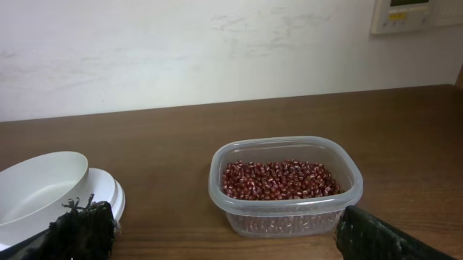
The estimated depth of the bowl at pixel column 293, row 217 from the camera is 9 inches.
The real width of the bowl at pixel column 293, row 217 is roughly 6 inches.
